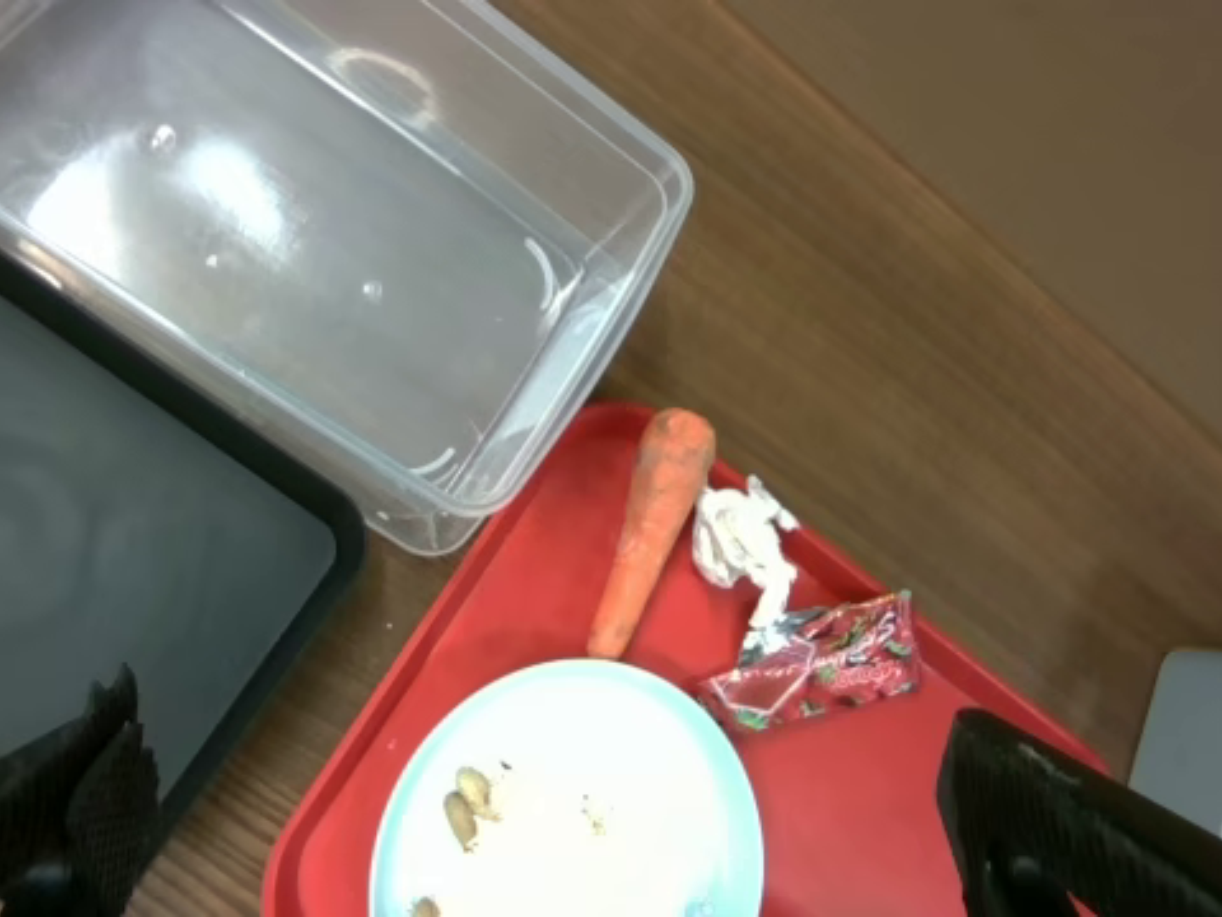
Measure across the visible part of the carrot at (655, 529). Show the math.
Physical size ≈ 11.9 cm
Opposite edges: (623, 653), (687, 412)
Apparent size = sqrt((687 - 623)^2 + (653 - 412)^2) = 249 px
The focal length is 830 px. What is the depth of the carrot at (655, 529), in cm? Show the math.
Depth = focal length * physical size / apparent size = 830 * 11.9 / 249 = 39.7 cm
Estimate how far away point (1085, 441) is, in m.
0.537
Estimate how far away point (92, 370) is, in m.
0.359
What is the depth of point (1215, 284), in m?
0.487
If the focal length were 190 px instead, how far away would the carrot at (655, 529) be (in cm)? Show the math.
Depth = focal length * physical size / apparent size = 190 * 11.9 / 249 = 9.1 cm
